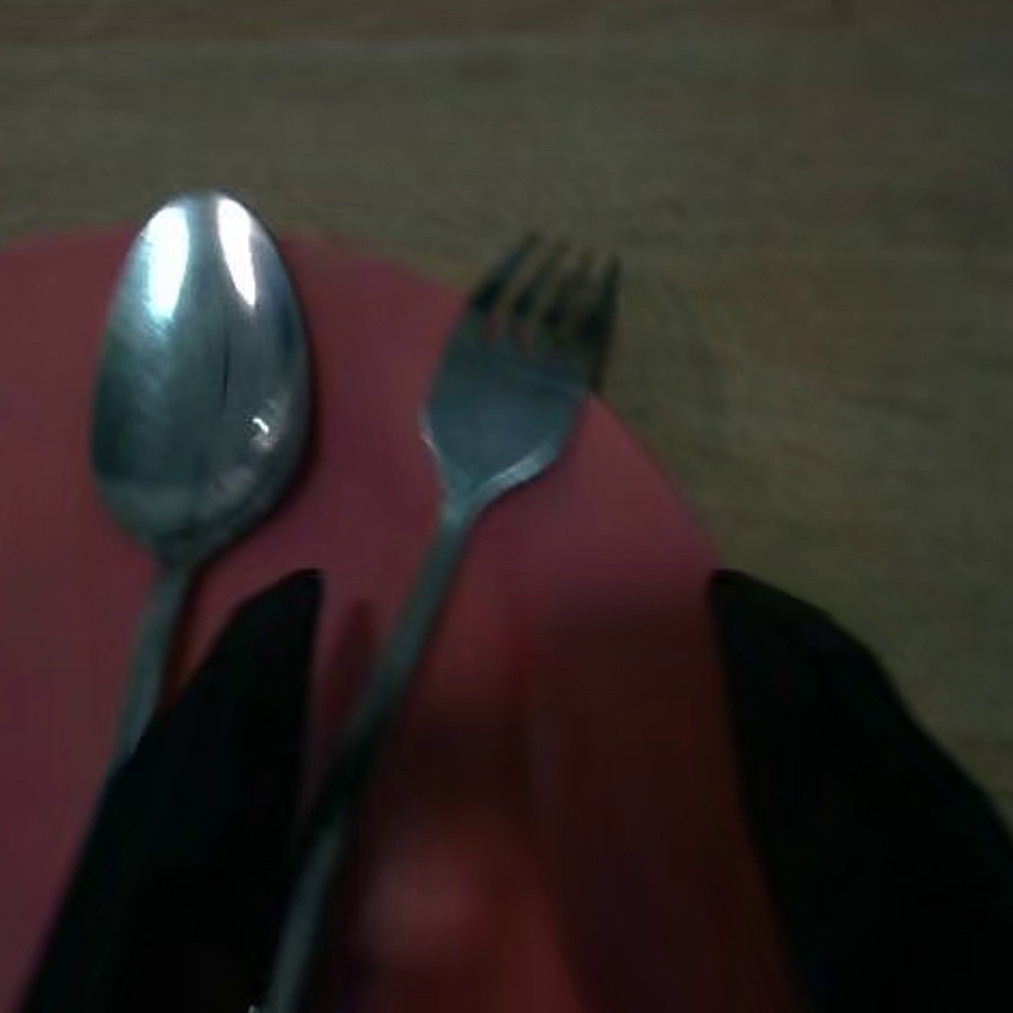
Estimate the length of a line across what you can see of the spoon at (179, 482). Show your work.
True size ~ 2.9 cm
Endpoints: (98, 482), (288, 482)
Size in the image = 288 - 98 = 190 px
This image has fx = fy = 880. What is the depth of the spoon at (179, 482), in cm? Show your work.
Depth = focal length * true size / size in the image = 880 * 2.9 / 190 = 13.4 cm
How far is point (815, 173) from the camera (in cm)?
15.4
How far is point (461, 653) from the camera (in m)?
0.112
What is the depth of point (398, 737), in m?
0.108
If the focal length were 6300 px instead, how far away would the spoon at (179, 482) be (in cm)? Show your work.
Depth = focal length * true size / size in the image = 6300 * 2.9 / 190 = 96.2 cm
